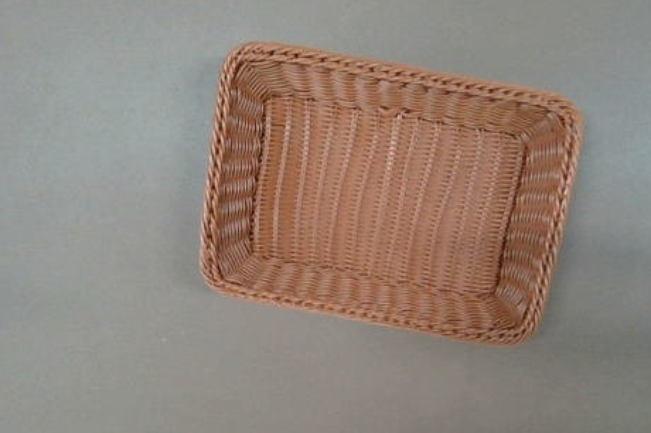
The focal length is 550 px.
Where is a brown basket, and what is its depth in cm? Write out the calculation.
Location: (389, 194)
Edge pixels: (212, 161), (562, 226)
Size in pixels = √((562 − 212)² + (226 − 161)²) = 356 px
True size ≈ 34.2 cm
Depth = focal length × true size ÷ size in pixels = 550 × 34.2 ÷ 356 = 52.8 cm
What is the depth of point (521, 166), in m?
0.57
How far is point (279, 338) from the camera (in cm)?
62.4
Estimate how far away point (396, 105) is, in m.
0.55
